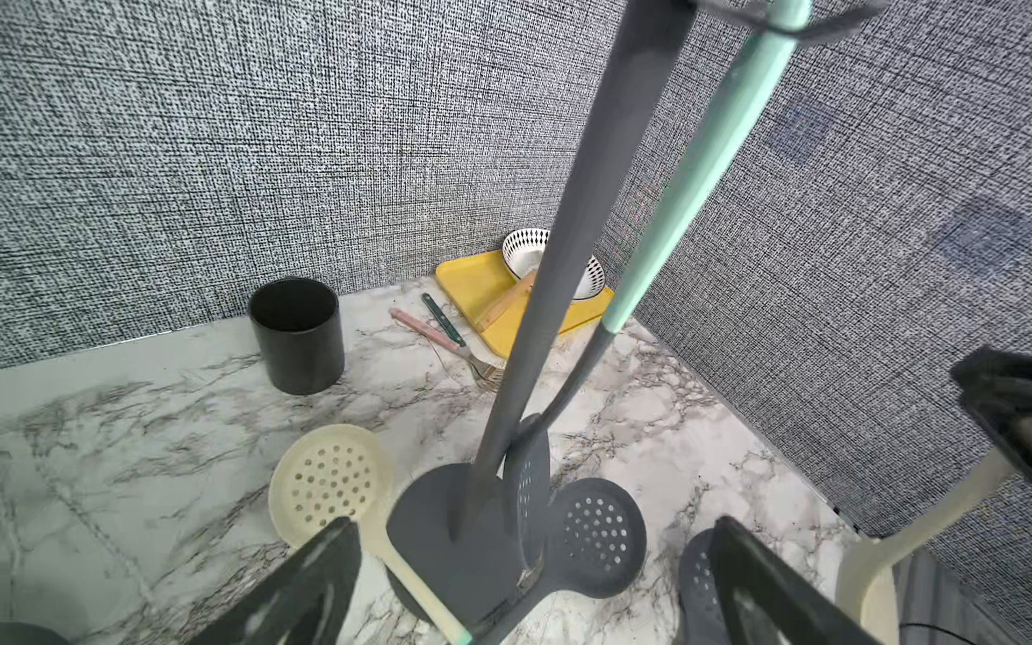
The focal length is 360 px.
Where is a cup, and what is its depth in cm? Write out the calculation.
Pixel: (295, 307)
Edges: (284, 278), (319, 390)
Size in pixels = √((319 - 284)² + (390 - 278)²) = 117 px
True size ≈ 12.0 cm
Depth = focal length · true size / size in pixels = 360 · 12.0 / 117 = 36.9 cm
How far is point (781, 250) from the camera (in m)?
0.541
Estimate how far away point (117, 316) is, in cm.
38.9
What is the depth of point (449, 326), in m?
0.521
